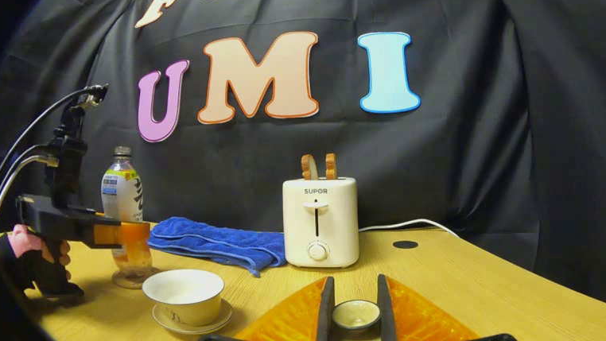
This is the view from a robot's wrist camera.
Looking through the camera, the spot at column 471, row 93 is about 0.56 m away.
The estimated depth of the spot at column 471, row 123 from the camera is 0.57 m.
The additional distance from the camera to the spot at column 352, row 23, beyond the spot at column 258, row 240, is 0.19 m.
Looking at the spot at column 250, row 114 and the spot at column 196, row 286, the camera sits closer to the spot at column 196, row 286.
The range from the camera to the spot at column 370, row 63 is 0.69 m.
